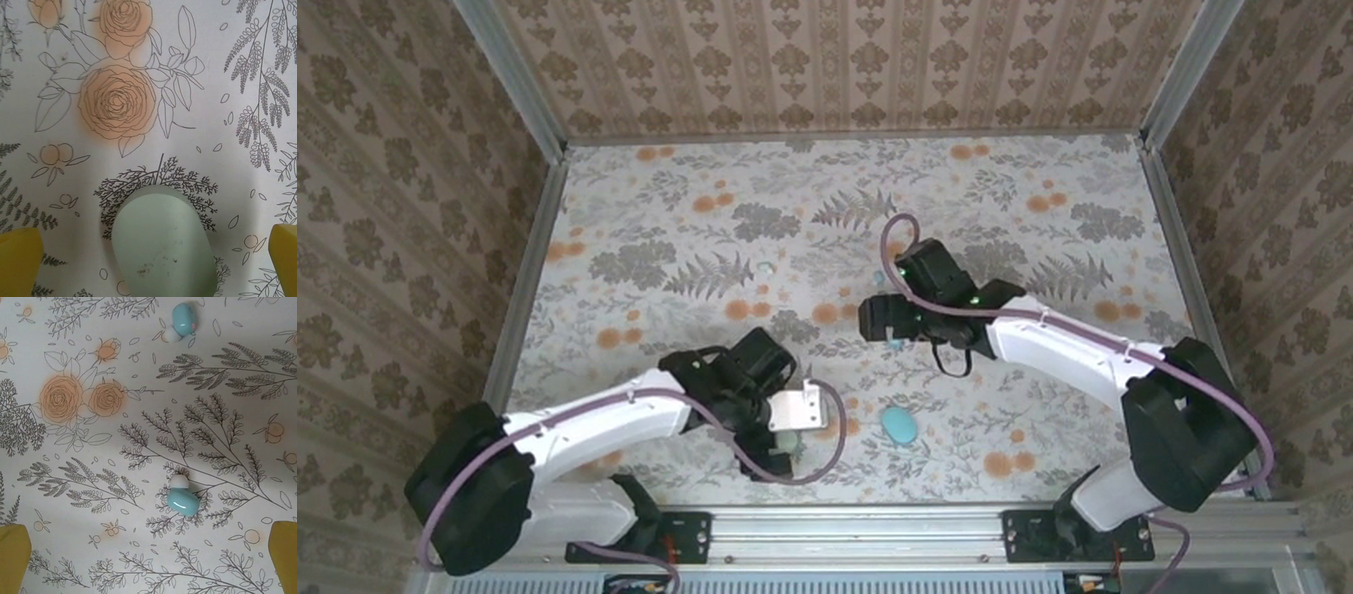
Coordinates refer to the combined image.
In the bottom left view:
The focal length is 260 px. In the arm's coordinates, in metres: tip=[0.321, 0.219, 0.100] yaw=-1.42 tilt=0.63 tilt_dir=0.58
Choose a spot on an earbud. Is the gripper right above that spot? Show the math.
Earbud: at (182, 499)
Going straight down, the gripper lands at: (182, 506)
Error right in the picture: about 0.001 m
Error up in the picture: about 0.005 m
Picture right, in the arm's axes = (cos(yaw), sin(yaw)) = (cos(-1.42), sin(-1.42)) = (0.150, -0.989)
Picture up, in the arm's axes = (-sin(yaw), cos(yaw)) = (0.989, 0.150)
Move = error right * picture right + error up * picture up = 0.001 * (0.150, -0.989) + 0.005 * (0.989, 0.150) = (0.005, 0.000) m
Goal = tip + move = (0.321, 0.219) + (0.005, 0.000) = (0.326, 0.219) m
Distance to move = sqrt(0.005^2 + 0.000^2) = 0.005 m
Lined up (within 0.02 m)? 0.005 < 0.02, so yes
